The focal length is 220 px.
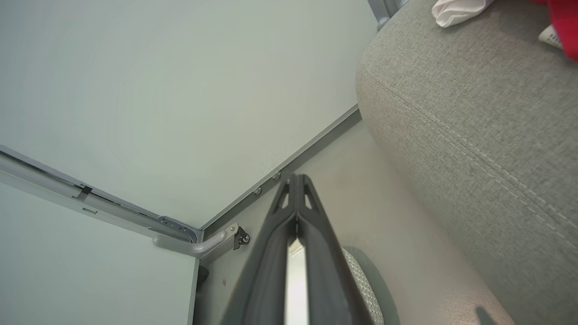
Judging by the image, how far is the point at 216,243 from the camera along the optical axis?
2.532 feet

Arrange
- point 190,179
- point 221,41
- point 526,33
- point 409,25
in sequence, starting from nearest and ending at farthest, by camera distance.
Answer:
point 526,33, point 409,25, point 221,41, point 190,179

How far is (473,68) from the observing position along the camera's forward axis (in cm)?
18.2

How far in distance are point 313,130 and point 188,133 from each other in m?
0.382

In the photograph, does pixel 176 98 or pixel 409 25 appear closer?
pixel 409 25

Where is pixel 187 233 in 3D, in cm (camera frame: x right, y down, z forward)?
(-41.0, 28.8, 88.4)

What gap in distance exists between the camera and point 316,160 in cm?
78.5

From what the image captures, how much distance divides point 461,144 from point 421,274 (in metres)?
0.344

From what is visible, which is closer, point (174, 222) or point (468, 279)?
point (468, 279)

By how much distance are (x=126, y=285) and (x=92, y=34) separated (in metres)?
0.623

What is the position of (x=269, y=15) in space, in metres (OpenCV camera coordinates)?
(-0.045, -0.341, 0.505)

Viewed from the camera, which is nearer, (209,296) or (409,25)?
(409,25)

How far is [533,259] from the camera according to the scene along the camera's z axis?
0.136 metres

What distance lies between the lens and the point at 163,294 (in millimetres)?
636

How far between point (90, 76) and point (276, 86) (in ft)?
1.468

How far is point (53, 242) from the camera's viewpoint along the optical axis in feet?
1.662

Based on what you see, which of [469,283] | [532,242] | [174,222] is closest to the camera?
[532,242]

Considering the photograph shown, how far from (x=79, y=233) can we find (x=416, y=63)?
824 millimetres

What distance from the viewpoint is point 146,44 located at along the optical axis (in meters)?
0.491

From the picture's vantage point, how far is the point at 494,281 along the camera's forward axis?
0.636 feet

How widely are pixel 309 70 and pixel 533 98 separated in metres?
0.516

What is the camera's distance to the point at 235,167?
29.71 inches

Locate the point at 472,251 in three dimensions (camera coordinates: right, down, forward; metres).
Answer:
(0.173, 0.085, 0.202)
